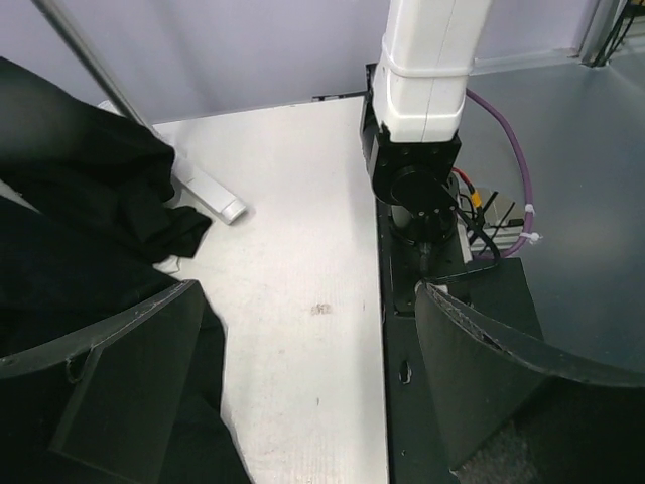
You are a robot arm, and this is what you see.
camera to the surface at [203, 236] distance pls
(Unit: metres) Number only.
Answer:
0.465
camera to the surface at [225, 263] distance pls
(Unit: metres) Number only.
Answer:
0.437
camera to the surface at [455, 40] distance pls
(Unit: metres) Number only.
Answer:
0.233
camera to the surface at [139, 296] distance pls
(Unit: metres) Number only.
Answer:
0.383
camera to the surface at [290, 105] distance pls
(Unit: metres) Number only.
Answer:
0.584
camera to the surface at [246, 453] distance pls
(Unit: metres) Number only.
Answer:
0.323
